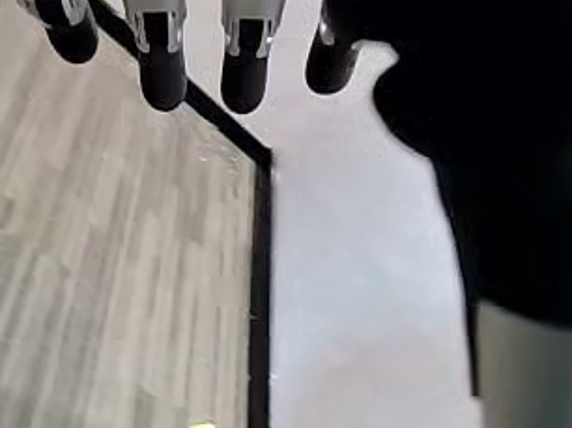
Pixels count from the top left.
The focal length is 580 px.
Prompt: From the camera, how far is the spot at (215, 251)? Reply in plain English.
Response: About 95.3 cm.

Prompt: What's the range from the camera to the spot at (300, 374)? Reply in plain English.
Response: I'd say 86.6 cm.

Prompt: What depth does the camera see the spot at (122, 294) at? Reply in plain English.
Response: The camera is 78.8 cm from the spot at (122, 294).

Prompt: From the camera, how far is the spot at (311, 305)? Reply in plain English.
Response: About 91.5 cm.

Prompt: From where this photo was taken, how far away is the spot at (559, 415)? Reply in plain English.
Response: Maybe 8.5 cm.

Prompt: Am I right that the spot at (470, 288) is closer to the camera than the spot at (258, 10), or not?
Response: yes

